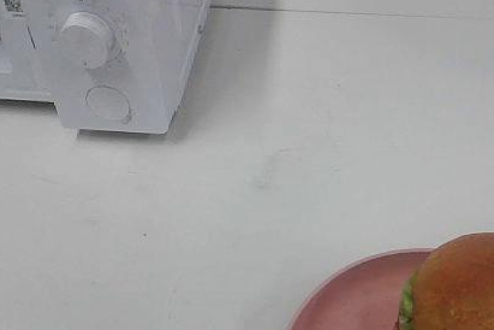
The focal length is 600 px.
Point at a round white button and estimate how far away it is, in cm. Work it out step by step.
Pixel: (85, 37)
Edges: (75, 61), (100, 19)
Span in the image = sqrt((100 - 75)^2 + (61 - 19)^2) = 49 px
Physical span ≈ 3.7 cm
Distance = focal length * physical span / span in the image = 600 * 3.7 / 49 = 45.3 cm
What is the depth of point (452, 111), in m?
0.57
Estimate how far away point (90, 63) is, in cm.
44.9
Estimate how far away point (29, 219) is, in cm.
46.8
